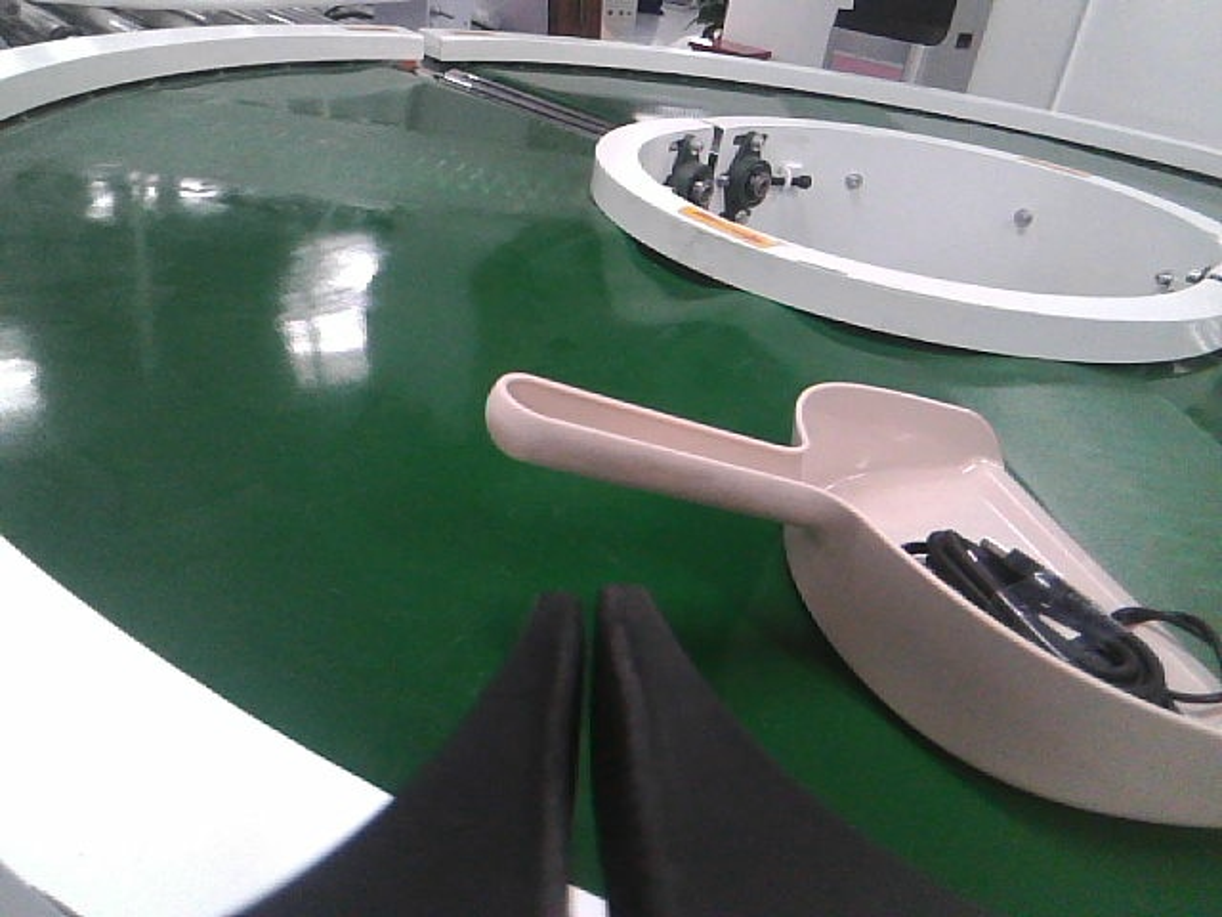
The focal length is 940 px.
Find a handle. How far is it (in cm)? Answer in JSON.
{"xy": [554, 425], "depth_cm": 27.7}
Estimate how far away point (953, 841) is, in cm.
27.7
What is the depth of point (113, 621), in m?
0.307
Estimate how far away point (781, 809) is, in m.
0.072
